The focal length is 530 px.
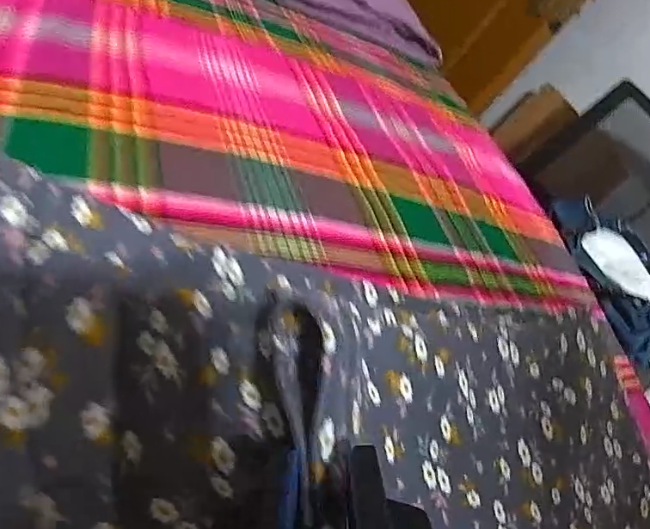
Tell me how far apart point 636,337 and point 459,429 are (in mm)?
639

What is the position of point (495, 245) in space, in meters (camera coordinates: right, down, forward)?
(0.114, -0.014, 0.339)

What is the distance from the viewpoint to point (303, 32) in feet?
1.35

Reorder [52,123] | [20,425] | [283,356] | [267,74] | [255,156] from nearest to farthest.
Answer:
1. [20,425]
2. [283,356]
3. [52,123]
4. [255,156]
5. [267,74]

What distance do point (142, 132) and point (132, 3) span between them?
5.58 inches

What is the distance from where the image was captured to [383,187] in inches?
11.76

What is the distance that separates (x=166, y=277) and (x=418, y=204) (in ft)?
0.63

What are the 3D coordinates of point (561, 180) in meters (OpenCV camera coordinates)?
(0.450, -0.169, 0.925)

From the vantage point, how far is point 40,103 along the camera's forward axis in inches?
7.57

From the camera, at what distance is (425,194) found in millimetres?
325

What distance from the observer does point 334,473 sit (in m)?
0.14

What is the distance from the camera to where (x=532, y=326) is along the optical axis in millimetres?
234

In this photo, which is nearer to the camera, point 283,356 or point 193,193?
point 283,356

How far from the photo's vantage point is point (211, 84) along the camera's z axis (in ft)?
0.89

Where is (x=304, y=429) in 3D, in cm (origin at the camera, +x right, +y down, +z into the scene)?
(-0.6, 4.6, 14.2)

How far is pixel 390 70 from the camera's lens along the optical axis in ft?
1.53

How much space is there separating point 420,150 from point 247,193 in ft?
0.60

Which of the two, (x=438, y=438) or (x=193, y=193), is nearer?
(x=438, y=438)

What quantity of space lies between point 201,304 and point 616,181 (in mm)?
919

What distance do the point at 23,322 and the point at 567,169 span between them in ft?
3.26

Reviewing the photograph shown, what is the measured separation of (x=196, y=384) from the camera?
0.464 feet

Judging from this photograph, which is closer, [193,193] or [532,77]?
[193,193]

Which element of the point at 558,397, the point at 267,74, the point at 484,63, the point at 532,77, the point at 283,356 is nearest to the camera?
the point at 283,356
